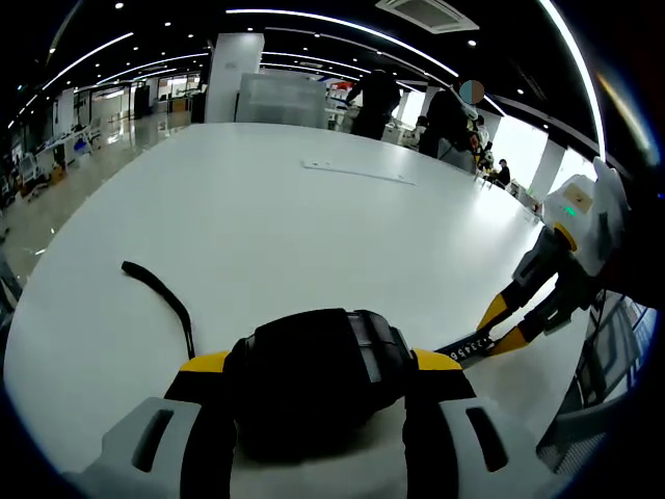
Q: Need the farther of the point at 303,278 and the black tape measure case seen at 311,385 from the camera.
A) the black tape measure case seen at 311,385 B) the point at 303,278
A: B) the point at 303,278
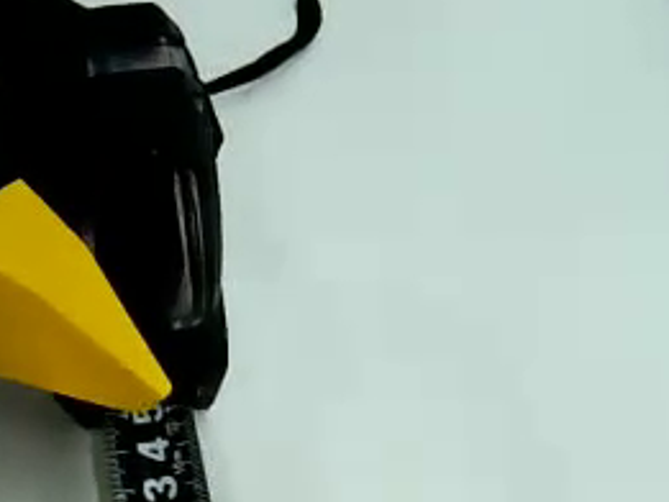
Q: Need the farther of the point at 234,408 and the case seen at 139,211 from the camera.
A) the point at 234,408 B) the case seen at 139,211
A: A) the point at 234,408
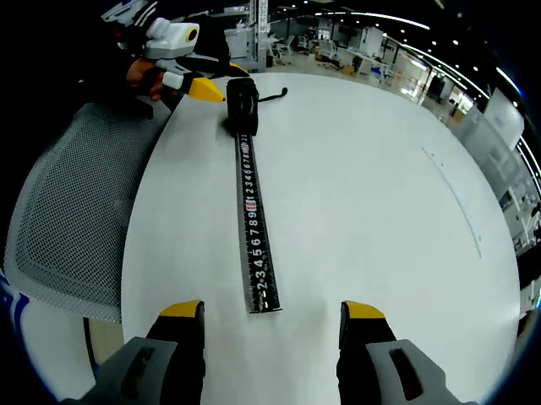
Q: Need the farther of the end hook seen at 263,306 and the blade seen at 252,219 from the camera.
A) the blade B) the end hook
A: A) the blade
